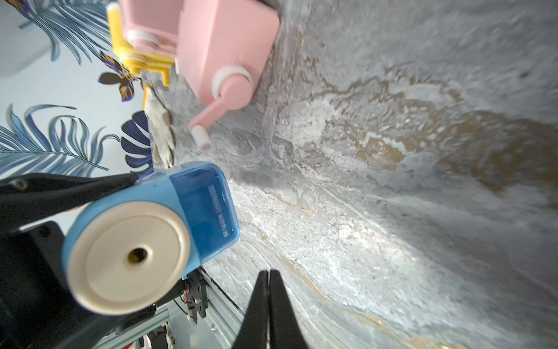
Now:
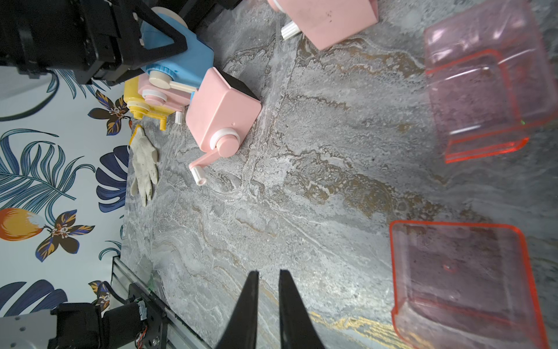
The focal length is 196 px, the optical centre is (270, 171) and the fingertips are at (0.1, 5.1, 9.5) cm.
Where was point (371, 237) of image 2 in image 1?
[499, 229]
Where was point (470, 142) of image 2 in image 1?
out of view
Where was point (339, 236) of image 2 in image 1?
[424, 221]
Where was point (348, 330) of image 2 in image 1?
out of view
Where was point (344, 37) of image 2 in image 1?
out of view
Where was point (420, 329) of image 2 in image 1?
out of view
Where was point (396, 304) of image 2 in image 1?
out of view
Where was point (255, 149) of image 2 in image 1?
[276, 92]
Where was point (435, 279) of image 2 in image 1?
out of view
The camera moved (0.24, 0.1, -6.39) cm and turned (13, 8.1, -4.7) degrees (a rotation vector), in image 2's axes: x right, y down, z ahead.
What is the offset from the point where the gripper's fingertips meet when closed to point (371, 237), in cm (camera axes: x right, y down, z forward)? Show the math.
In image 1: (499, 229)
Lens distortion: small
Corrected for the turn = (499, 229) rotated by (-13, -8.1, 4.7) degrees = (454, 287)
Parallax in x = 454 - 371 = 83 px
Pixels from centre = 454 - 270 = 184 px
Depth = (focal length · move right - pixels from centre · move ahead) / parallax = (196 · 0.24 - 184 · (-6.39)) / 83 = (47.04 - (-1175.76)) / 83 = 1222.8 / 83 = 14.7 cm
Right of the camera ≈ 7.5 cm
Down from the camera ≈ 4.7 cm
From the fingertips = (right, down, depth) - fingertips = (7.5, 4.7, 14.7) - (0.1, 5.1, 9.5) = (7.4, -0.4, 5.2) cm
Is that point where the fingertips would close? no
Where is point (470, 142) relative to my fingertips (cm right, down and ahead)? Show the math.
In image 1: out of view, so can't triangulate
Depth by eye ≈ 11.6 cm
Right of the camera ≈ 11.9 cm
Down from the camera ≈ -1.5 cm
From the fingertips = (right, down, depth) - fingertips = (11.9, -1.5, 11.6) - (0.1, 5.1, 9.5) = (11.8, -6.6, 2.1) cm
Is that point where the fingertips would close? no
